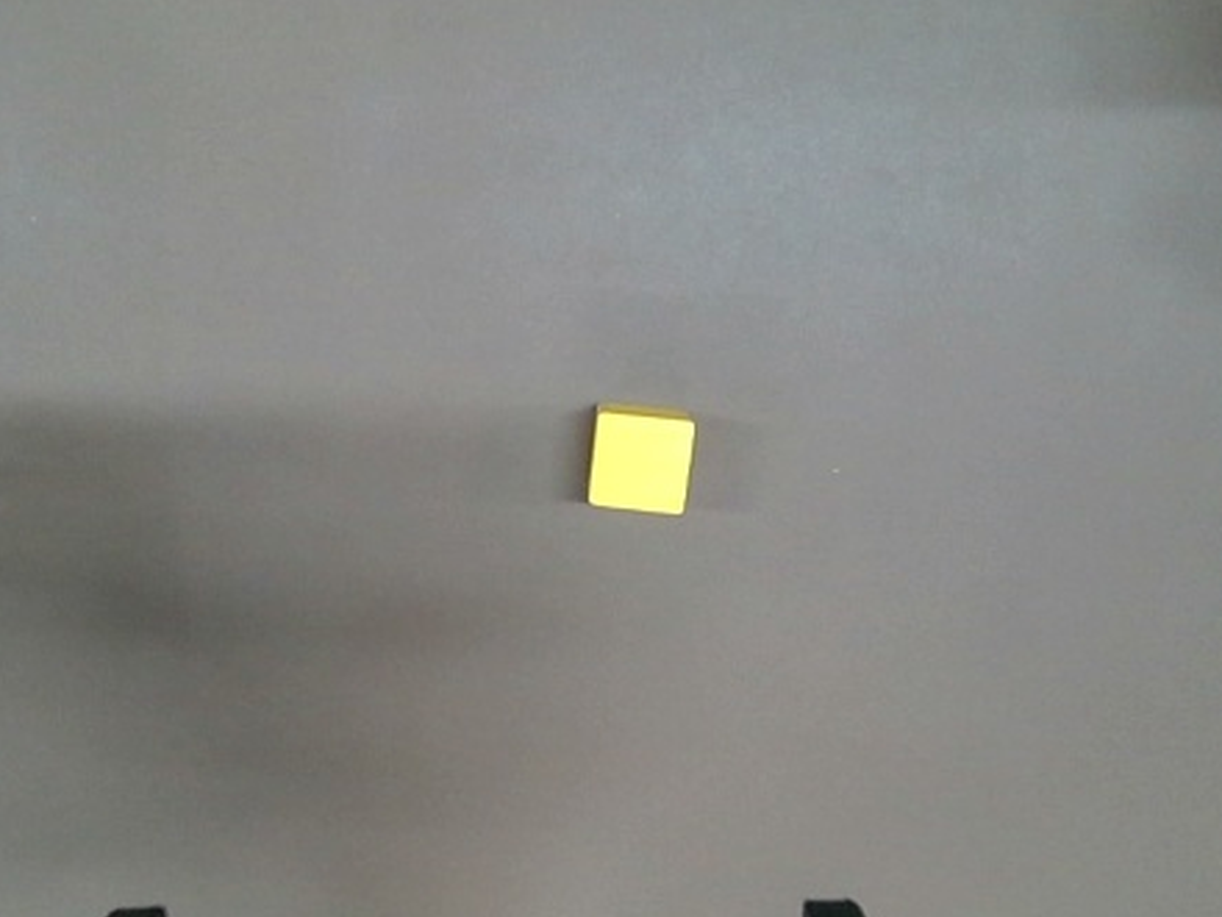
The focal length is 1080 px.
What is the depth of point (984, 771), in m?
0.633
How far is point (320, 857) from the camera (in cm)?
65.7
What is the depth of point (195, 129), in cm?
56.4
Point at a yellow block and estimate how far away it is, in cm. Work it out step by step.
Pixel: (642, 457)
Endpoints: (635, 508), (648, 409)
Apparent span = √((648 - 635)² + (508 - 409)²) = 100 px
Real span ≈ 5.1 cm
Depth = focal length · real span / apparent span = 1080 · 5.1 / 100 = 55.1 cm
